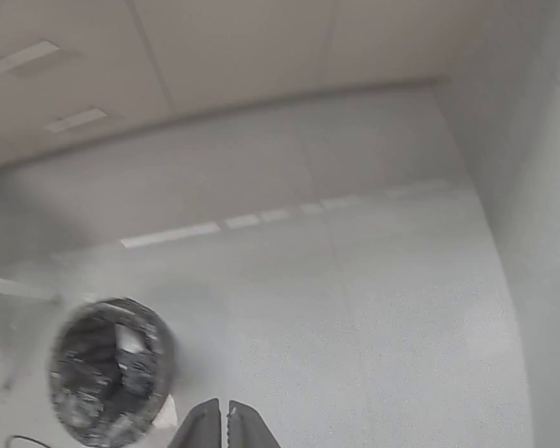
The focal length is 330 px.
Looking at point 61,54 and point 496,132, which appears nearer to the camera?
point 61,54

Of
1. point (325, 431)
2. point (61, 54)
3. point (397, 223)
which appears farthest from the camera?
point (397, 223)

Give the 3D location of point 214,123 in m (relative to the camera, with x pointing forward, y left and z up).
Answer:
(0.933, 0.183, 0.294)

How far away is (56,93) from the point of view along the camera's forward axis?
58.8cm

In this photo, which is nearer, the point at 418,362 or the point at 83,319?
the point at 83,319

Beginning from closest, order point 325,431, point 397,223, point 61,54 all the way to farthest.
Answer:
1. point 61,54
2. point 325,431
3. point 397,223

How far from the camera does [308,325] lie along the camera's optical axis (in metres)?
0.796

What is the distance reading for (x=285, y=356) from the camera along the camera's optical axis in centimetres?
77.1

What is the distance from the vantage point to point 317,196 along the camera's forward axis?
2.924ft

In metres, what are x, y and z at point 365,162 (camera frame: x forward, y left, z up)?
(0.931, -0.242, 0.169)

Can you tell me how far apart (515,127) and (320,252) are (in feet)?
1.884

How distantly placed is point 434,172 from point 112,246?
924mm

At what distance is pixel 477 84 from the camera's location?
80.9 centimetres

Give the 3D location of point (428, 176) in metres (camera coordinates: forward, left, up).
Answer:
(0.935, -0.428, 0.135)

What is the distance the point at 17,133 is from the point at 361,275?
94.8cm

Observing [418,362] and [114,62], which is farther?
[418,362]

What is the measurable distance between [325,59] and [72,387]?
86.5 centimetres

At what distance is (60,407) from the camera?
466 mm

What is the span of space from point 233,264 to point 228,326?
0.156 meters

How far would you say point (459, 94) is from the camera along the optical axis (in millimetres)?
893

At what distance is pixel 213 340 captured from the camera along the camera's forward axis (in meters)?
0.767

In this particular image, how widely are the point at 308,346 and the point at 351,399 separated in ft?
0.550

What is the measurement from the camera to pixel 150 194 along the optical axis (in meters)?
0.859
